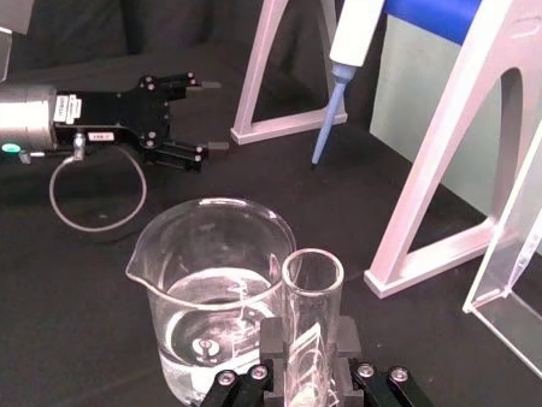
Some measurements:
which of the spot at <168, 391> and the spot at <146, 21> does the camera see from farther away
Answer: the spot at <146, 21>
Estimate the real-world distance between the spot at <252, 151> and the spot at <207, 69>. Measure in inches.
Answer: 10.3 inches
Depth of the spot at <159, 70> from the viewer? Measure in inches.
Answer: 30.6 inches
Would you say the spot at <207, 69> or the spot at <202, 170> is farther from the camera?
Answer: the spot at <207, 69>
